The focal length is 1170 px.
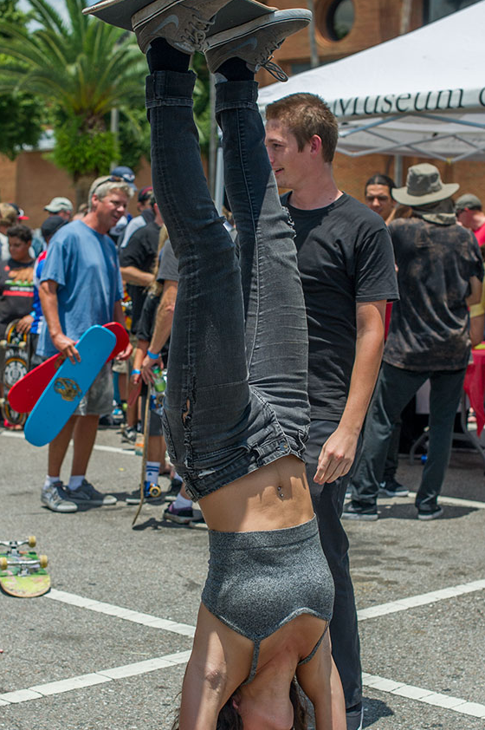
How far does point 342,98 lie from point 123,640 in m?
6.07

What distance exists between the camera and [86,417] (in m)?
7.90

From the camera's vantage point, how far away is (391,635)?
16.9 ft

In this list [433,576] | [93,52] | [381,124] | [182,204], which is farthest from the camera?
[93,52]

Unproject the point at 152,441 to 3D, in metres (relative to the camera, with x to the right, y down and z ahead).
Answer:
(-0.61, 0.52, 7.92)

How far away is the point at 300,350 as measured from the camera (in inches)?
119

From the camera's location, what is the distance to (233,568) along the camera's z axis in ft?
9.04

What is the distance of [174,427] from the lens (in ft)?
9.15

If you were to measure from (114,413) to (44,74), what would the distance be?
24425mm

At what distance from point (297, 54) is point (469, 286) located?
34.9 m

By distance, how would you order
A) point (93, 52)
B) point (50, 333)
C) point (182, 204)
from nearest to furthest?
point (182, 204)
point (50, 333)
point (93, 52)

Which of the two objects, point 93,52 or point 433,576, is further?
point 93,52

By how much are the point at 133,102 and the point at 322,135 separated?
3493cm

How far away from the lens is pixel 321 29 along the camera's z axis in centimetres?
4204

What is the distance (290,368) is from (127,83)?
113ft

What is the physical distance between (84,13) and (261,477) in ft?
3.91

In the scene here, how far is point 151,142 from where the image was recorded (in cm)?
278

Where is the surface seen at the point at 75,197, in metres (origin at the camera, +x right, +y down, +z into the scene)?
(-5.72, -5.74, 40.32)

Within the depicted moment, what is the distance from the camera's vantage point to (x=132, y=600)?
566 centimetres

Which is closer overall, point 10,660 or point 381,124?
point 10,660

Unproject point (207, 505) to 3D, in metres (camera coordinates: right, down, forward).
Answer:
(-0.09, 0.34, 2.83)

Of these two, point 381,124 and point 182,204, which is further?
point 381,124

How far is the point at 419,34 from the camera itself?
409 inches
